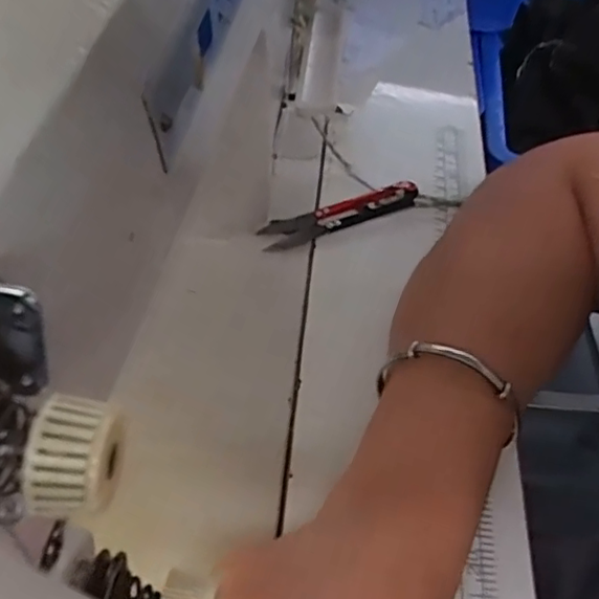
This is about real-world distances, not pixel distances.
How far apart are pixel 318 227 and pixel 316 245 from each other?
0.038 ft

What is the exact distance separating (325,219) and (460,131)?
0.478ft

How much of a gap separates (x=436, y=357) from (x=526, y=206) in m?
0.099

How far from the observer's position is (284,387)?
1.095 ft

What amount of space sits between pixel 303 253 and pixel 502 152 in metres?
0.268

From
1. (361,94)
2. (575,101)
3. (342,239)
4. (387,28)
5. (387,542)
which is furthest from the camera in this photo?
(575,101)

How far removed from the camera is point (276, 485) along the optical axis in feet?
0.977

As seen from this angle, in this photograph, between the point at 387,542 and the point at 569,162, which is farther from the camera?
the point at 569,162

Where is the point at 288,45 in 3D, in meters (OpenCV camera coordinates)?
(-0.007, -0.157, 0.397)

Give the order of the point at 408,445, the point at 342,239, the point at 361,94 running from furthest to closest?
1. the point at 361,94
2. the point at 342,239
3. the point at 408,445

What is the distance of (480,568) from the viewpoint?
281 millimetres

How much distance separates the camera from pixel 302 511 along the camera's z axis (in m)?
0.292

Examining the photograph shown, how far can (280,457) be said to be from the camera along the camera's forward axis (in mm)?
306

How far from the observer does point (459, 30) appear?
0.586 metres

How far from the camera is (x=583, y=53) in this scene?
0.686 m

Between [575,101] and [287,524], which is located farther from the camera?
[575,101]

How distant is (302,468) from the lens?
0.999ft

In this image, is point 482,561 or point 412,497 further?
point 482,561

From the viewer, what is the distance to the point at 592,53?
2.261 ft

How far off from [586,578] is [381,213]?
277 millimetres

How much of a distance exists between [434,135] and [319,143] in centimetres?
8.4

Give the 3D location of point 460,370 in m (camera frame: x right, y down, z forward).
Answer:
(0.068, 0.030, 0.272)

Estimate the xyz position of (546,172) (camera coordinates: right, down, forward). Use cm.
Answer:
(13.1, -6.8, 34.2)
